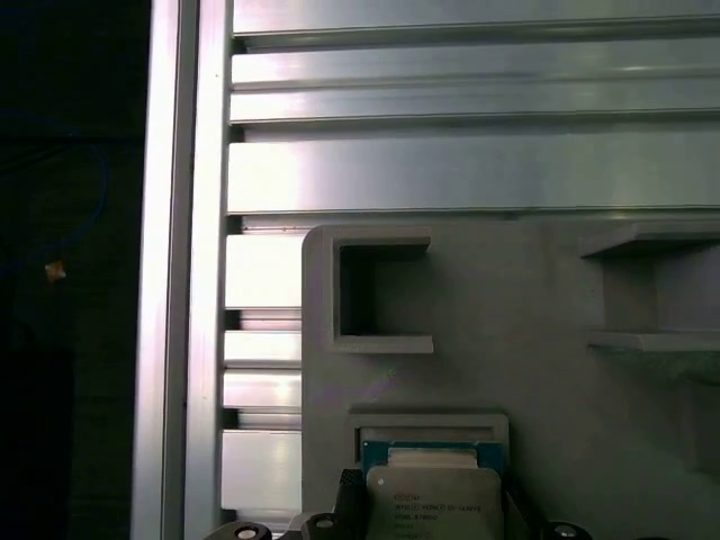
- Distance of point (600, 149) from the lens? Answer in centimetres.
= 17.7
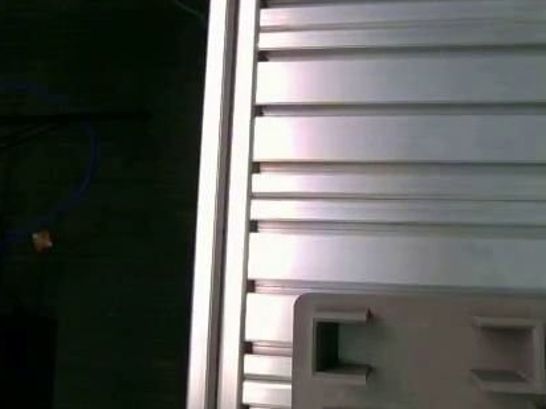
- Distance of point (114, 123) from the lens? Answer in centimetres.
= 121.6
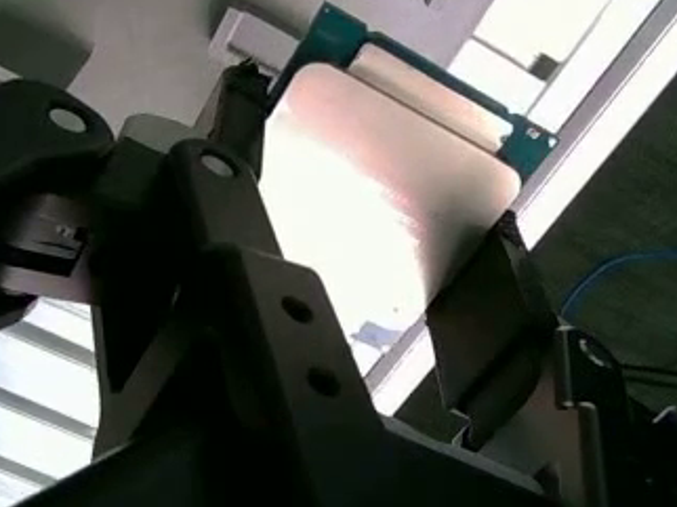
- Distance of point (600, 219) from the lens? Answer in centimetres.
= 123.5
